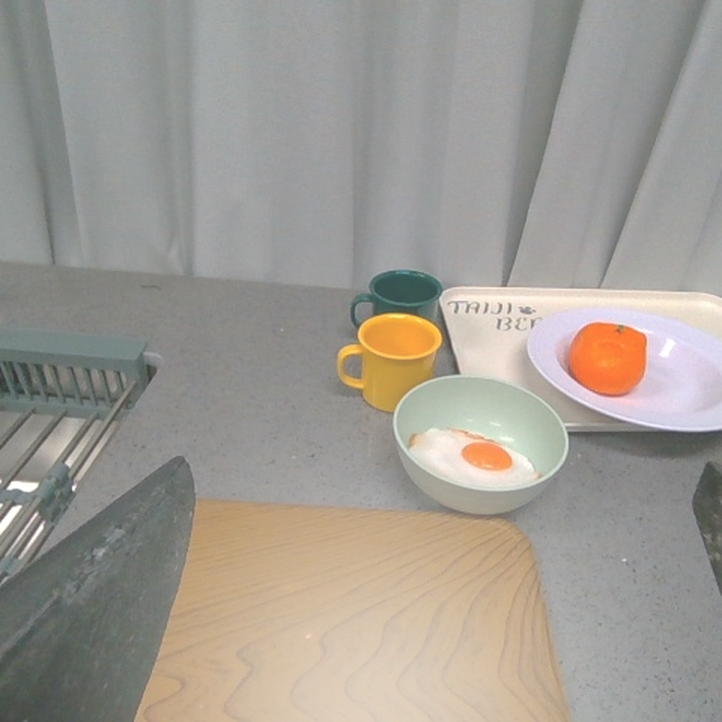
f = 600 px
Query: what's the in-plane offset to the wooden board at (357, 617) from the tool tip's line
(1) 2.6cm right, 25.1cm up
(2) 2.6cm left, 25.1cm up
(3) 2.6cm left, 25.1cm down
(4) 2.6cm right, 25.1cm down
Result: 3
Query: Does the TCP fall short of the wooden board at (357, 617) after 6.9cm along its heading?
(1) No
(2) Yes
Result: 2
